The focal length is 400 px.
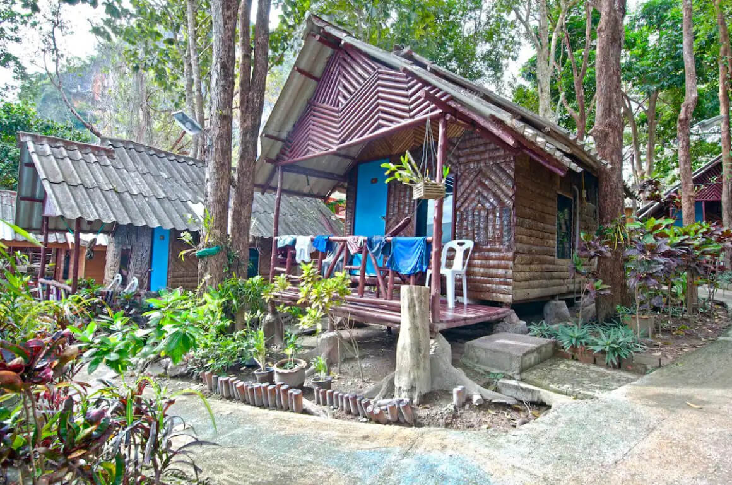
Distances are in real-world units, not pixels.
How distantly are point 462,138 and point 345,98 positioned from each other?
7.89 feet

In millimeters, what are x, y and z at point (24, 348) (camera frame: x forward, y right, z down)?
(1529, -1322, 410)

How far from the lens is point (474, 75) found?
1733 centimetres

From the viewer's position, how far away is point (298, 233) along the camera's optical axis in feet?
40.4

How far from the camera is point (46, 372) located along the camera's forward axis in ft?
4.96

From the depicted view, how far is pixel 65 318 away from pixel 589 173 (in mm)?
9810

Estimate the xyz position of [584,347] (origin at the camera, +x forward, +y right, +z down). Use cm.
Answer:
(543, 300, 144)

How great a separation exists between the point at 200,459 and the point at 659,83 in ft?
65.8

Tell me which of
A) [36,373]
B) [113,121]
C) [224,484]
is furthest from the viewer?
[113,121]

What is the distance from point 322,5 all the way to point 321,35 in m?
7.99

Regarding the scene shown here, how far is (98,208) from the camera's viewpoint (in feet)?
27.5

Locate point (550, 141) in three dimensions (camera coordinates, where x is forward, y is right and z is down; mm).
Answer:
(5750, 2685, -1469)

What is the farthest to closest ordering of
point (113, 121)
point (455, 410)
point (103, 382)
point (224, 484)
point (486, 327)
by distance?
1. point (113, 121)
2. point (486, 327)
3. point (455, 410)
4. point (224, 484)
5. point (103, 382)

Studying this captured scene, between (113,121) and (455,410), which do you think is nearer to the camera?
(455,410)

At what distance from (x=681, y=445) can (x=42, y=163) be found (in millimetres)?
11479

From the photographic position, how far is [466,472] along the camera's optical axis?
2.69 m

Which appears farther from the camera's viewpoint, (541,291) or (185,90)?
(185,90)

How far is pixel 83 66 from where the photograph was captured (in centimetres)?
2494

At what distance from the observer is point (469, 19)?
17188 millimetres

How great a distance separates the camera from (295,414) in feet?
13.6

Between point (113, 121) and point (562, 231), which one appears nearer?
point (562, 231)

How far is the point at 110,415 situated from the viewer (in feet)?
6.18

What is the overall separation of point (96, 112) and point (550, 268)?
30884 millimetres
